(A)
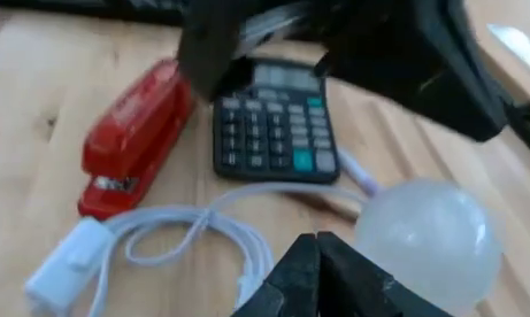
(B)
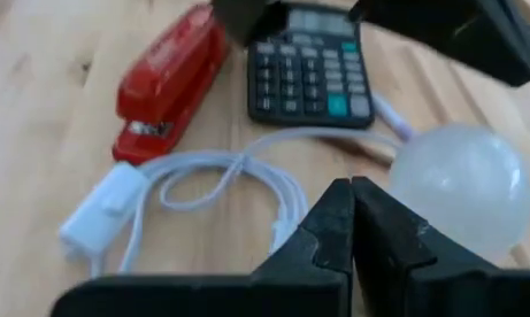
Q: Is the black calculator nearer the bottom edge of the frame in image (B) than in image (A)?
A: no
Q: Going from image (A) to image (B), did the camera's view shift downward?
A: yes
